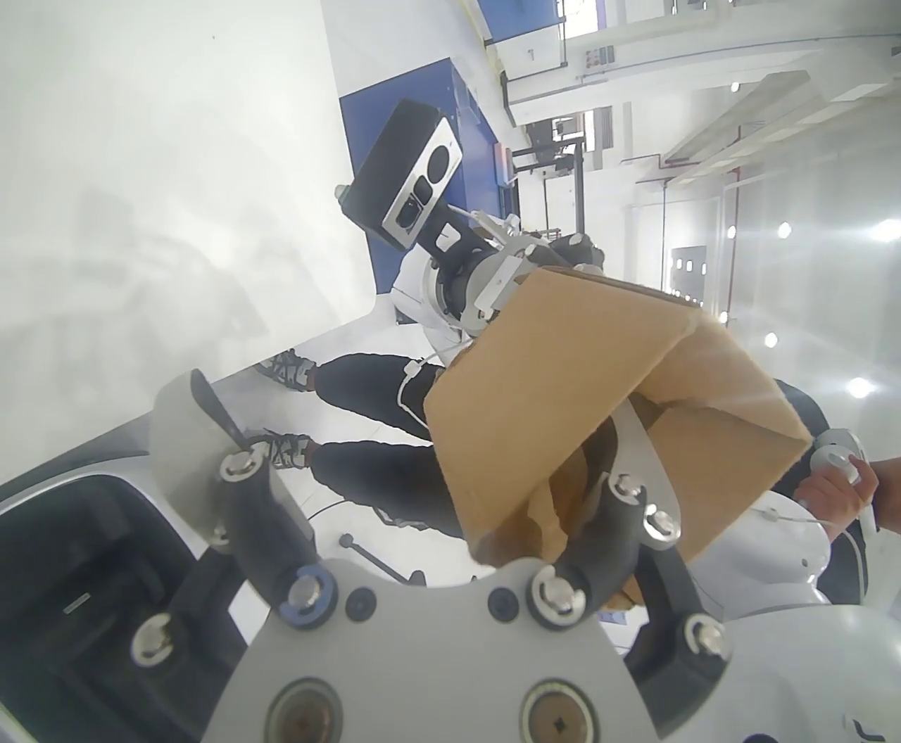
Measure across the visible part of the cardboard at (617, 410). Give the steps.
Physical size: about 9.0 cm
Edges: (470, 547), (715, 320)
Size in the image = sqrt((715 - 470)^2 + (547 - 320)^2) = 334 px
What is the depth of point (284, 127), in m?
0.414
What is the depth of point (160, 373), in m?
0.280
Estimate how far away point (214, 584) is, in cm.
7.2
